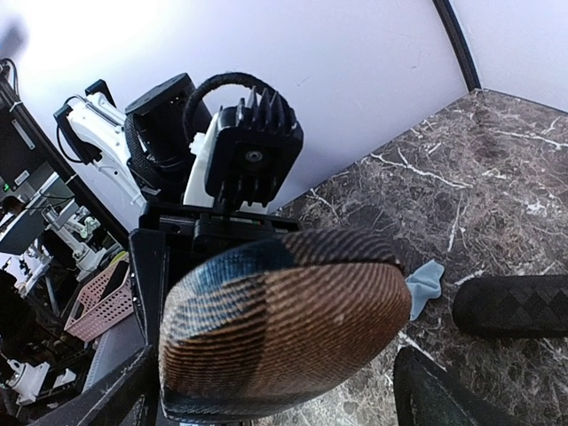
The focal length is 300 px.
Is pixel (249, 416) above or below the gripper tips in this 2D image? Pixel (249, 416) appears below the gripper tips in the 2D image.
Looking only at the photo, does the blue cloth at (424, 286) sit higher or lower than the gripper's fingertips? In the photo, the blue cloth at (424, 286) appears higher than the gripper's fingertips.
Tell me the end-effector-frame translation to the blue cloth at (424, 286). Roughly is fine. The gripper should go 0.17 metres to the right, 0.13 metres down and 0.19 metres forward.
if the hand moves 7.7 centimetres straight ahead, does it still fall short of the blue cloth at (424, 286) Yes.
